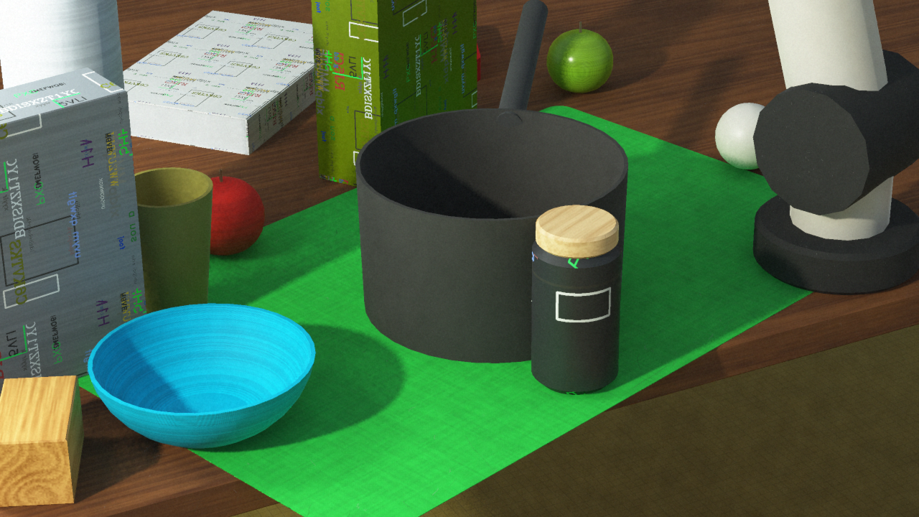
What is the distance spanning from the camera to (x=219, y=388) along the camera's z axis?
4.838 ft

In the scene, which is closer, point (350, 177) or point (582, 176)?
point (582, 176)

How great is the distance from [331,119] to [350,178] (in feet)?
0.175

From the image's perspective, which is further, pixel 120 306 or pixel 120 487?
pixel 120 306

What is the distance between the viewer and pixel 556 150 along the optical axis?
1.631m

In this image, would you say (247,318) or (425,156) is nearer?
(247,318)

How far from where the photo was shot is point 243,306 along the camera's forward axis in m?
1.486

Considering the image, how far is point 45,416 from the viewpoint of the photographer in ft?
4.457

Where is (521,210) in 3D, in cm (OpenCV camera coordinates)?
(4.9, -3.8, 166.5)

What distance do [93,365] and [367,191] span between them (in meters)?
0.235

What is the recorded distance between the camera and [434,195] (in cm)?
165.2

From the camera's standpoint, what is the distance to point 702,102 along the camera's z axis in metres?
1.940

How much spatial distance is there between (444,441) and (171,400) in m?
0.196

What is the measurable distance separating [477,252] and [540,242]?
57mm

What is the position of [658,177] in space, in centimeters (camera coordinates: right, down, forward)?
(16.9, -6.9, 179.3)

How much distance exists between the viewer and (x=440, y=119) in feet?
5.339

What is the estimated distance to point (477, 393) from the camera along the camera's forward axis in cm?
147.5
